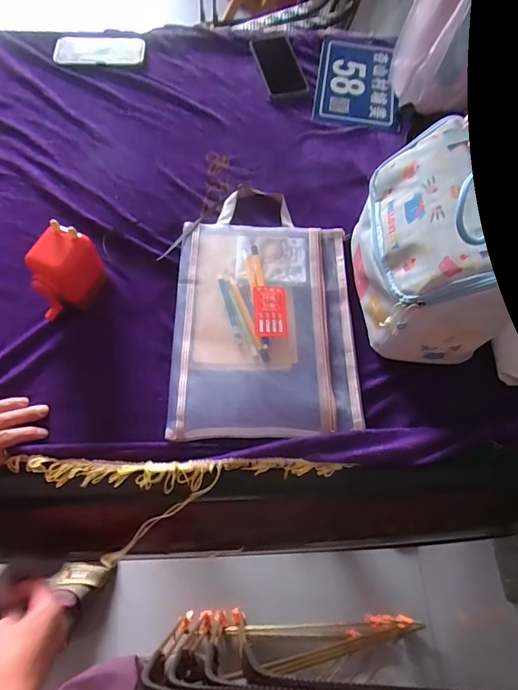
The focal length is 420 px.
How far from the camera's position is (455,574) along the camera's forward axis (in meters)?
1.088

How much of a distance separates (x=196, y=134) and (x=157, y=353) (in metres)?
0.395

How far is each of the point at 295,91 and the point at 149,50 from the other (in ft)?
0.958

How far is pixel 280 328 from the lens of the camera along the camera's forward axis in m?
0.554

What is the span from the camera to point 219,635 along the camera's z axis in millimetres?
1007

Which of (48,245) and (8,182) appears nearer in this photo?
(48,245)

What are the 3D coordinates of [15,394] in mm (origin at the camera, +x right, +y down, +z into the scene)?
(-305, 62, 530)

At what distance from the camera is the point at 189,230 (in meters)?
0.625

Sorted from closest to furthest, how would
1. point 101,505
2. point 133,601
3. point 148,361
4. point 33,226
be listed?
point 101,505
point 148,361
point 33,226
point 133,601

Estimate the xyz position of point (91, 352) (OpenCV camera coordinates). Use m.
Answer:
(-0.224, 0.010, 0.568)

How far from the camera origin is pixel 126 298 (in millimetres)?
601

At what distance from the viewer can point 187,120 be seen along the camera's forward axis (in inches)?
29.01

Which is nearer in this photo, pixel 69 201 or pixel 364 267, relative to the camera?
pixel 364 267

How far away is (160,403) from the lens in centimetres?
52.9

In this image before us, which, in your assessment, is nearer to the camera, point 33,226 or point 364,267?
point 364,267

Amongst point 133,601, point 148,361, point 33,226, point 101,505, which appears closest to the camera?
point 101,505

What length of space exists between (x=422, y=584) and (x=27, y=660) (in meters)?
1.018

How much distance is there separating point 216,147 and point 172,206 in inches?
5.70

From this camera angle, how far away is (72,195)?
2.197 ft

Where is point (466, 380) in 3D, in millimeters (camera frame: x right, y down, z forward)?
(272, 46, 557)

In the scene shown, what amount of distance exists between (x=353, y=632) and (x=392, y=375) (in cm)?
79.0

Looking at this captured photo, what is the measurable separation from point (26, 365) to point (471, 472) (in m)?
0.571

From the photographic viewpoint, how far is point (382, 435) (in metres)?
0.513
